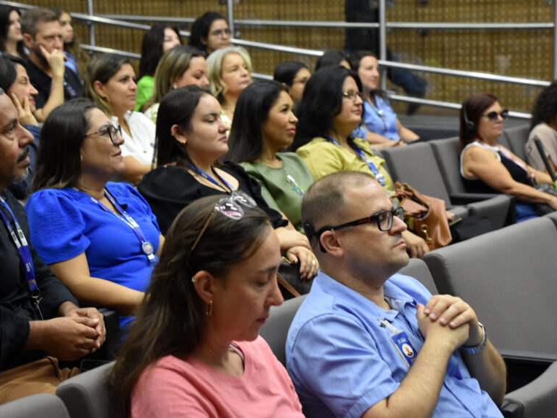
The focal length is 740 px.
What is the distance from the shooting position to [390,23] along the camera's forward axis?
21.2ft

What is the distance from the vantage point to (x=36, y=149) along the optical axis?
318 cm

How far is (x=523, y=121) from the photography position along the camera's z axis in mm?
6100

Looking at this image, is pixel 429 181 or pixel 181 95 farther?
pixel 429 181

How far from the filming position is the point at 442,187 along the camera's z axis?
4.57 m

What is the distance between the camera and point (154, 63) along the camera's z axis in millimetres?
5028

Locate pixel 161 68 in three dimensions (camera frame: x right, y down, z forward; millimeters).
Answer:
(-668, -799, 4238)

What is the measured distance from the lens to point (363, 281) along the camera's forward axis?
5.96 ft

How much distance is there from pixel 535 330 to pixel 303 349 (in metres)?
1.09

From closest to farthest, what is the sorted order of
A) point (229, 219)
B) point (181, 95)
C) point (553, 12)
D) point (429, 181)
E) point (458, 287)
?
point (229, 219) → point (458, 287) → point (181, 95) → point (429, 181) → point (553, 12)

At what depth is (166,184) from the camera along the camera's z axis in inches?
104

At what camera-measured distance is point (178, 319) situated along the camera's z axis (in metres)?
1.38

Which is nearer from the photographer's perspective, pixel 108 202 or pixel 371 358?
pixel 371 358

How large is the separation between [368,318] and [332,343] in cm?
16

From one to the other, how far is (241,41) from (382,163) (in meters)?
3.35

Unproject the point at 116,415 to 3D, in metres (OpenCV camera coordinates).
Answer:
(-0.29, 0.37, 1.32)

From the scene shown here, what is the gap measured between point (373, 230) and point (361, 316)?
0.22 metres

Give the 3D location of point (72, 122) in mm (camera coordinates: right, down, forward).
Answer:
(-650, -272, 2345)

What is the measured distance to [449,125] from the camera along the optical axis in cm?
628

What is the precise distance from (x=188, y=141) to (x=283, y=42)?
14.0 feet

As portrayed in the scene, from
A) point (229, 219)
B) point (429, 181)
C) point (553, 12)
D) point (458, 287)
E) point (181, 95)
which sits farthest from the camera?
point (553, 12)

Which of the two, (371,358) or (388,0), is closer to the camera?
(371,358)

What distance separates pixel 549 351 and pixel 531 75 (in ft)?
13.4
